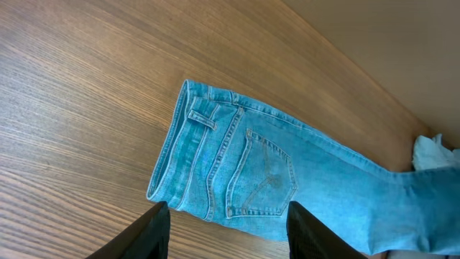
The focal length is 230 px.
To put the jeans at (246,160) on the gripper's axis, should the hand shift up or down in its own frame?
down
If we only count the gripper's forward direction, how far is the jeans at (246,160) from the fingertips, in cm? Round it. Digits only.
25
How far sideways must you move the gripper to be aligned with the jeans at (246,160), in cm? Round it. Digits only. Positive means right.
3
